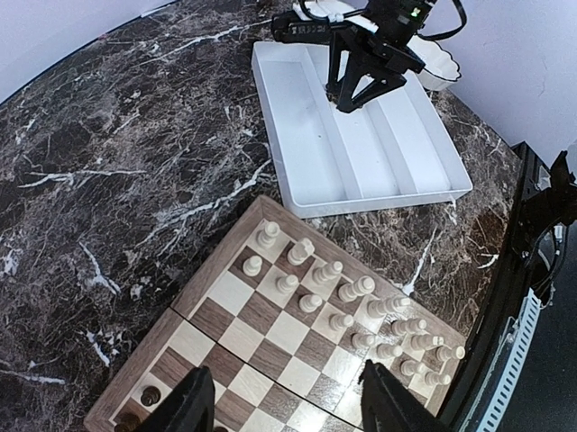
To aim at the white divided tray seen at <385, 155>, where should the TCP go, across and up or down?
13.7 cm right / 0.3 cm up
In gripper-forward terms, how far away is the white divided tray from the tips?
33.5 cm
Going 30 cm along the direction the fingers point: short of the board seen at <229, 323> still?
nope
Where's the pawn seen at <309, 303> relative to the claw, left or right?
right
Which side would I find the board seen at <229, 323> on relative to my fingers, left or right?
left
